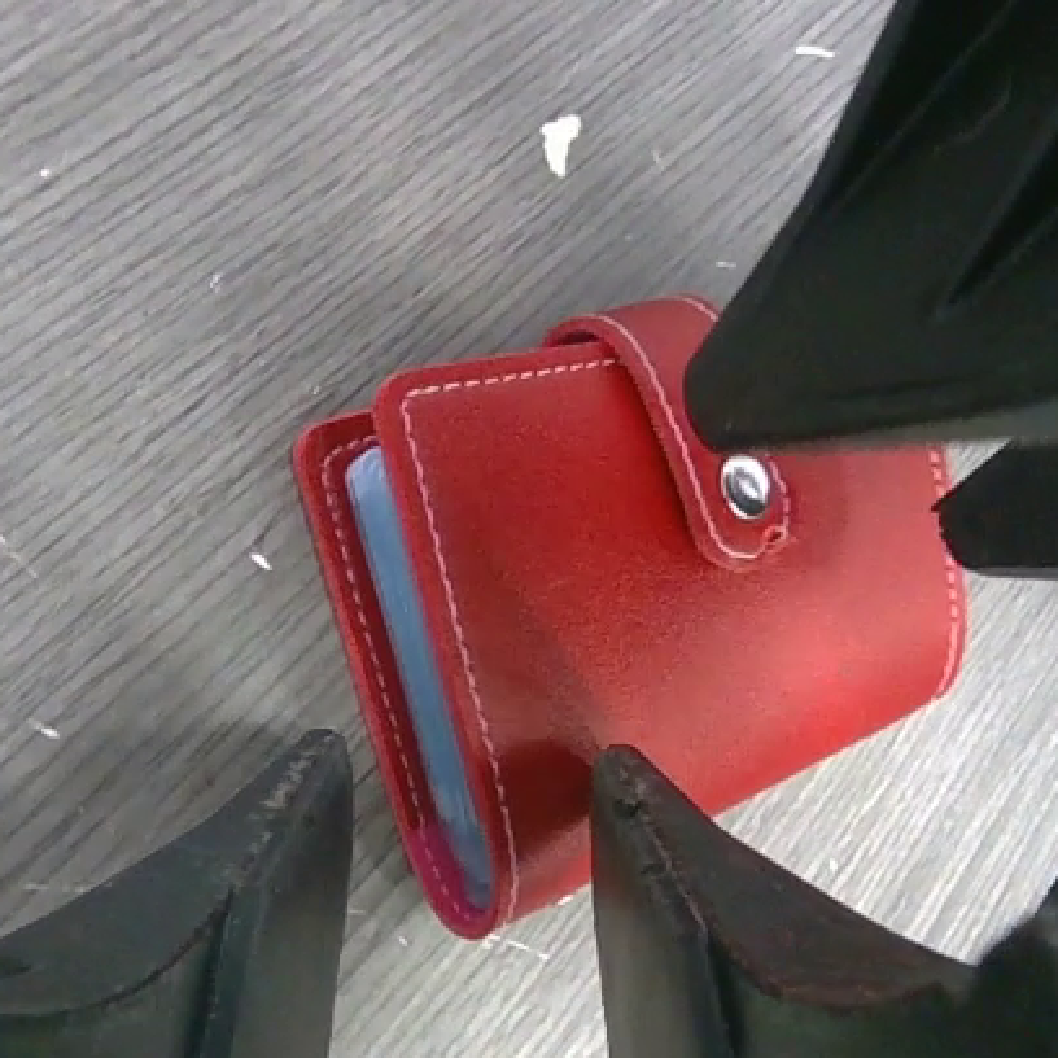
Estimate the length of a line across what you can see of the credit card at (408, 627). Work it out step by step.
Real span: about 6.1 cm
Edge pixels: (362, 454), (482, 902)
Span in pixels = sqrt((482 - 362)^2 + (902 - 454)^2) = 464 px
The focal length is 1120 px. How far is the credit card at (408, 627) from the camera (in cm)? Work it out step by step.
Distance from the camera = focal length * real span / span in pixels = 1120 * 6.1 / 464 = 14.7 cm
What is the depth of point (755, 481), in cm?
16.1
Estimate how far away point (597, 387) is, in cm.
15.2
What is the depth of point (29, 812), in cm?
13.4
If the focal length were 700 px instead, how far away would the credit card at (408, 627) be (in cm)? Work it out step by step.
Distance from the camera = focal length * real span / span in pixels = 700 * 6.1 / 464 = 9.2 cm
